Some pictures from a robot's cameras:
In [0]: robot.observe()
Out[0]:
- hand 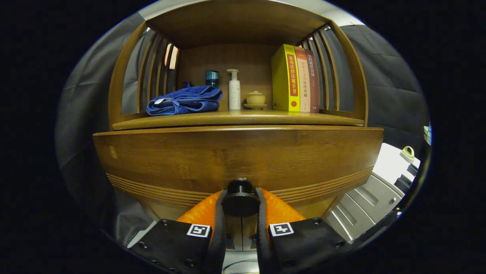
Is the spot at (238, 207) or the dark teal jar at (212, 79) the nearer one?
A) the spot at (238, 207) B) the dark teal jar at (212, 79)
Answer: A
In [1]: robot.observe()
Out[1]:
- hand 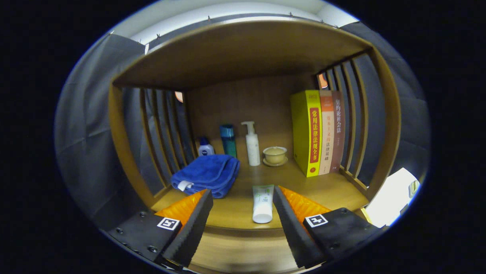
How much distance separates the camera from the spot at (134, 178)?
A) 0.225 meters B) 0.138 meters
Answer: A
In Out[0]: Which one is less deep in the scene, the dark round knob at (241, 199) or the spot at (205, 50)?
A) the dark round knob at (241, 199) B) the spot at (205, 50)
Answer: A
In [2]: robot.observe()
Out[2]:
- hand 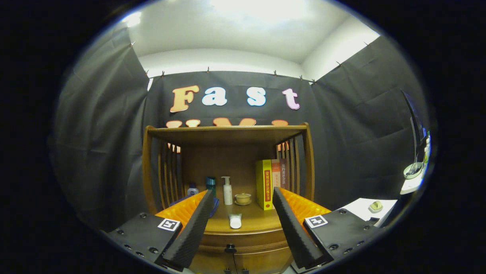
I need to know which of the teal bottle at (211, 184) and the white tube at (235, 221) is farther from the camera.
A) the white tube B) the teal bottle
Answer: B
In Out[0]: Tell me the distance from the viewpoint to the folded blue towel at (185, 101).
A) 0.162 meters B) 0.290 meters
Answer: B
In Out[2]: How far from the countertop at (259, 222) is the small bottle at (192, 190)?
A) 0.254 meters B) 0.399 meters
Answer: B
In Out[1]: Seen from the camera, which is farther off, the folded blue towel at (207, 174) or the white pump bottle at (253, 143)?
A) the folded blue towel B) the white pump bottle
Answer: B
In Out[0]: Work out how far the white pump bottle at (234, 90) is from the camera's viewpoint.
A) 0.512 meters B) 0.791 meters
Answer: A
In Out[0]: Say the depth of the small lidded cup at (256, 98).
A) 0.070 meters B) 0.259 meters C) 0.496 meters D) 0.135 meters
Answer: C
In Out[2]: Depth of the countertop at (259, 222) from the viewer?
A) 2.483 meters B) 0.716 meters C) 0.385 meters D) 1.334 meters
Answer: C
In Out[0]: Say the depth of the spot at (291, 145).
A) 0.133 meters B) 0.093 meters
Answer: A
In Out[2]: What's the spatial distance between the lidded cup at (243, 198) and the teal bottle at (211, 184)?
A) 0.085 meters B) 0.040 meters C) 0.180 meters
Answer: C
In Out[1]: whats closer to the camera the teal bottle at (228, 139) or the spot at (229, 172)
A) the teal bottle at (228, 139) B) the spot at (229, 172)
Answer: B
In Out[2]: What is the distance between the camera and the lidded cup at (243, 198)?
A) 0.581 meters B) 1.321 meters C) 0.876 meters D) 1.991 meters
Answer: A
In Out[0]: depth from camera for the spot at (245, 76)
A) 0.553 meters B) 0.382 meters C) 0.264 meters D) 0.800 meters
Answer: A
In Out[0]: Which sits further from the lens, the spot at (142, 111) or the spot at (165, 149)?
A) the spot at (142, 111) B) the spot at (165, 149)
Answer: A
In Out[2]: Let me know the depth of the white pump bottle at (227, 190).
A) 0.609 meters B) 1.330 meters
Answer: A
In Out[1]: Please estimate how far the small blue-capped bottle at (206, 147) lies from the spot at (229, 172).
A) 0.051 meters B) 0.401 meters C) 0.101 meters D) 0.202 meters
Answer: D
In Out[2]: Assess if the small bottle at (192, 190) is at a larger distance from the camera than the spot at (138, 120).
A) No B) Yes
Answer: A
